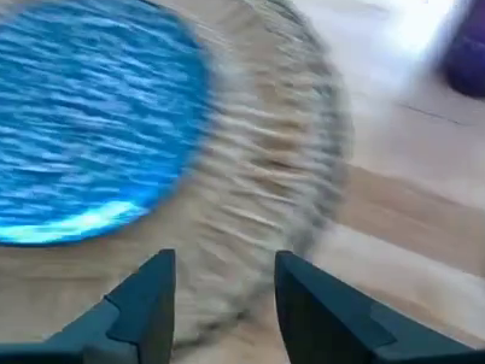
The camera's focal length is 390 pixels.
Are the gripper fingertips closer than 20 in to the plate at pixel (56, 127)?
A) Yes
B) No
A)
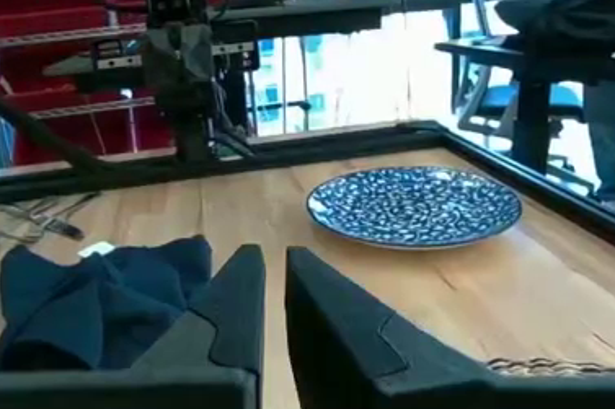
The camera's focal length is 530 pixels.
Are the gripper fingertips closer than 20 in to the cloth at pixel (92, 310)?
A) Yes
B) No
A)
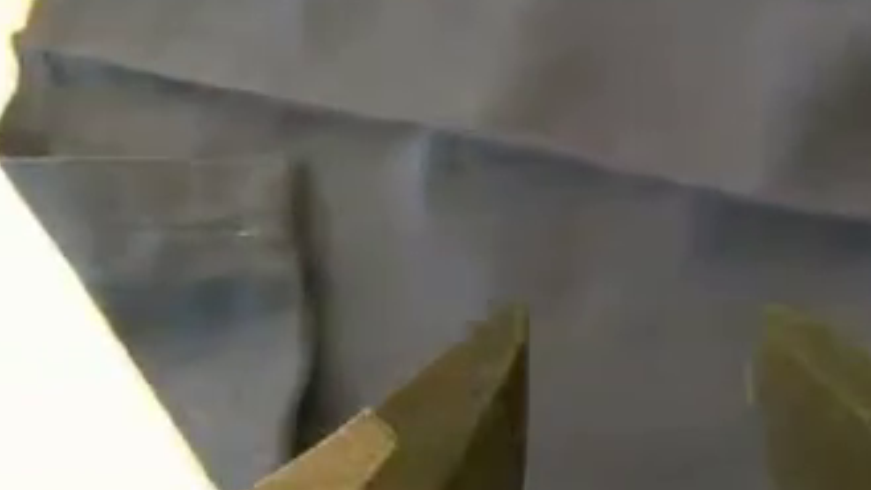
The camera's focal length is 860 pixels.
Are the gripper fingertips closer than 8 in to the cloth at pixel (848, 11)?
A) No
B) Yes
B)
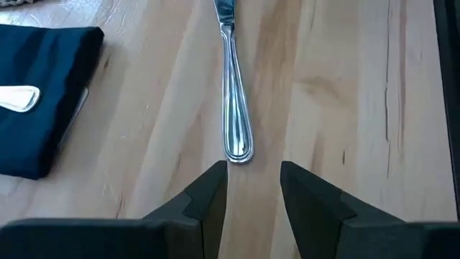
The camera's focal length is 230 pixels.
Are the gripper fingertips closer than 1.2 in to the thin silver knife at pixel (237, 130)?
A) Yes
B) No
B)
